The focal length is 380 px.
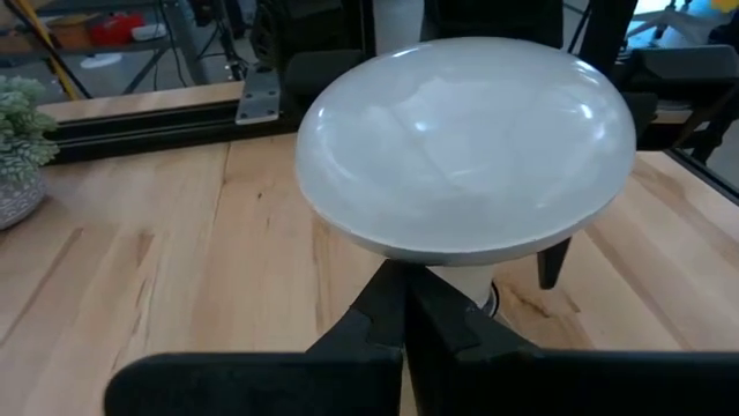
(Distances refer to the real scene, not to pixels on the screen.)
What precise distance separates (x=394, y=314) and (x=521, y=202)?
0.04 m

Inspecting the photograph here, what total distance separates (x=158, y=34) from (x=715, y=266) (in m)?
2.50

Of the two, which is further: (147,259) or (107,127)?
(107,127)

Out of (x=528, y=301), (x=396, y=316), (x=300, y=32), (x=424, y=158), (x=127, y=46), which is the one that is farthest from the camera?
(x=127, y=46)

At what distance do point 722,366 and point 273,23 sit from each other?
0.40 meters

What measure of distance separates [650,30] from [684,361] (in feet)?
10.18

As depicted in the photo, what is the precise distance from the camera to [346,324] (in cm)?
6.7

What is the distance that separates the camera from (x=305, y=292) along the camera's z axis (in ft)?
0.90

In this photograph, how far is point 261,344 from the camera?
246 millimetres

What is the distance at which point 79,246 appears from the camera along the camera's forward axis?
0.33 metres

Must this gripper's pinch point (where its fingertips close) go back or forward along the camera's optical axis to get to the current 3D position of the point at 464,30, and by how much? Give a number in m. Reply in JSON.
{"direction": "forward", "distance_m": 0.050}

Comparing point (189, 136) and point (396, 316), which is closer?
point (396, 316)

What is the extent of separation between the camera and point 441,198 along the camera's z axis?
0.282 ft

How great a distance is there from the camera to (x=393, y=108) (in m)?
0.11

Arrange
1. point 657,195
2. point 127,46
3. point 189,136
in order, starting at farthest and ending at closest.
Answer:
point 127,46, point 189,136, point 657,195

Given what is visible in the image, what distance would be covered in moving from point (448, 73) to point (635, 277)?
0.799 feet

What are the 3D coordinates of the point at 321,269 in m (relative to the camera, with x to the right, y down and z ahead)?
(-0.040, 0.045, 0.291)

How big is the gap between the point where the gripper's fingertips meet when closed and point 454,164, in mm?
37

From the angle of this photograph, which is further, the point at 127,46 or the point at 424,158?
the point at 127,46

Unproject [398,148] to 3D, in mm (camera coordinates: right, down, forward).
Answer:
(7, -16, 96)

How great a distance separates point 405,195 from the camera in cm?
8.8

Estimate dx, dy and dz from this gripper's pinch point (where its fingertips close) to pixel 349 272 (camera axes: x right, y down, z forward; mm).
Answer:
(-28, 27, 179)

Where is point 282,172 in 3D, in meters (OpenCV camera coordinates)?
(-0.095, -0.041, 0.393)

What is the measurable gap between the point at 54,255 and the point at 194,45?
1.93 meters

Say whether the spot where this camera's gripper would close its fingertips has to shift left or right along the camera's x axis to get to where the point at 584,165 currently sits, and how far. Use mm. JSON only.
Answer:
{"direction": "right", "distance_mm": 40}

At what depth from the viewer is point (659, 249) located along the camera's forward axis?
28.4cm

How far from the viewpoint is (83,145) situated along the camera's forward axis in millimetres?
434
